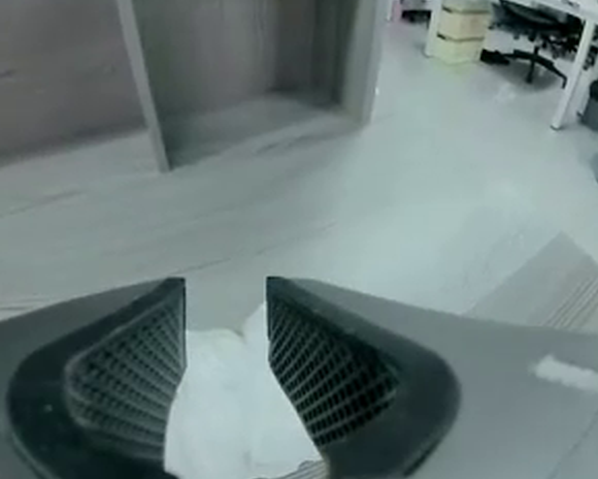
> Give me the direct distance from the surface at (31, 205) to the surface at (353, 337). In m, please. Just the number.
0.326
> Can you estimate how far the surface at (333, 238) is from the surface at (242, 160) in m? Just the number.
0.127
> Which is nearer to us in this shot, the surface at (31, 205) or the surface at (353, 337)?
surface at (353, 337)
> Depth of the surface at (242, 160) from the viewer in m? Just the number.
0.312
> Is the gap between the camera and the surface at (333, 238) smaller than 0.4 m? Reply YES or NO.
YES.
